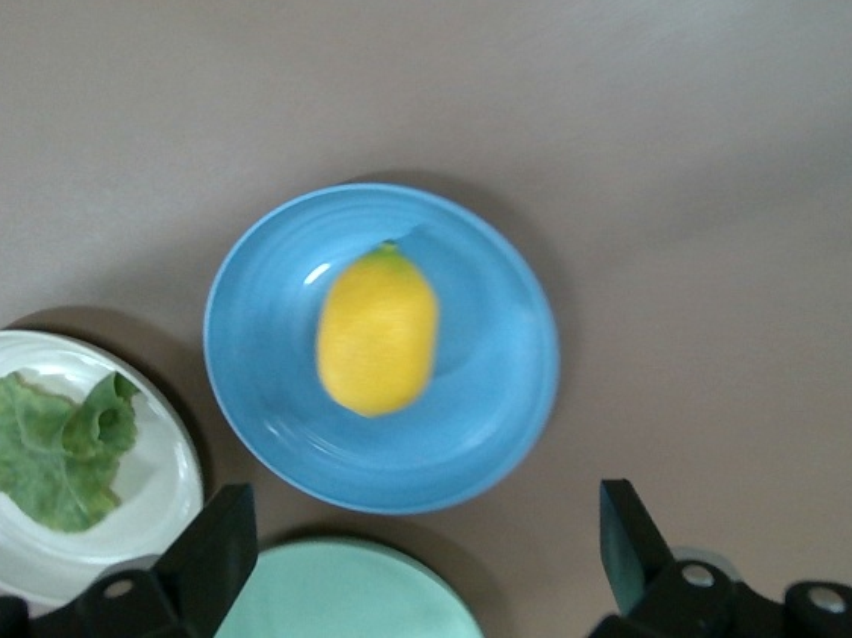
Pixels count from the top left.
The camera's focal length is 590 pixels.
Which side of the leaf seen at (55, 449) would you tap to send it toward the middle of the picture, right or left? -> Left.
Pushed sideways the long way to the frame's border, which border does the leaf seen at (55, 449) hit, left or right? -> Right.
